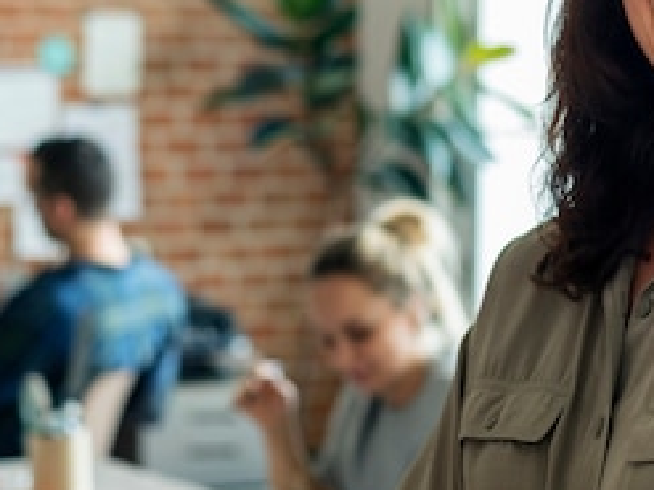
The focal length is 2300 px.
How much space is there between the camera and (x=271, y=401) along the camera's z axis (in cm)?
379

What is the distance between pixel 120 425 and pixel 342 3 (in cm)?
240

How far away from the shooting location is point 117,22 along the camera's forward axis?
6.77 meters

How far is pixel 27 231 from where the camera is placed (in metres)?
6.61

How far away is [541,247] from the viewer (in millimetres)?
1747

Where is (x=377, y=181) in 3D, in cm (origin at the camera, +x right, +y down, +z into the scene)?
(15, -19, 675)

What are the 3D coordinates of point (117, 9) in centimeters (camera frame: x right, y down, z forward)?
(-62, -69, 679)

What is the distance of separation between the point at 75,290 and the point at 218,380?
1322mm

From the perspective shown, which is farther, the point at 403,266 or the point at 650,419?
the point at 403,266

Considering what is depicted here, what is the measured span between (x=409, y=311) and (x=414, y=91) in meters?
2.98

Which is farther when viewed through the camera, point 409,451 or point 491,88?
point 491,88

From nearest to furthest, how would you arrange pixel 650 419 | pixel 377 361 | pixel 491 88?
pixel 650 419 → pixel 377 361 → pixel 491 88

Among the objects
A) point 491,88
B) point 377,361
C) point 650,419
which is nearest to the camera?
point 650,419

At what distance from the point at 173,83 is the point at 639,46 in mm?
5247

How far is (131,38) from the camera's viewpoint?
679 centimetres

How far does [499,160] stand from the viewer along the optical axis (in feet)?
21.5

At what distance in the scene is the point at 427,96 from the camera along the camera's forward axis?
6661 millimetres

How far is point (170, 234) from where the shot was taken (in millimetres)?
6933

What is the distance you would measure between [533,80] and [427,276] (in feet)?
10.5

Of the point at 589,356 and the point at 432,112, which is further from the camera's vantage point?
the point at 432,112

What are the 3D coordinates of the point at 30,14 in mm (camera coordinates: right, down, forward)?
(-855, -664, 6643)

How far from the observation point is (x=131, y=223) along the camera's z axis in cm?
685

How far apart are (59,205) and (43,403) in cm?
104
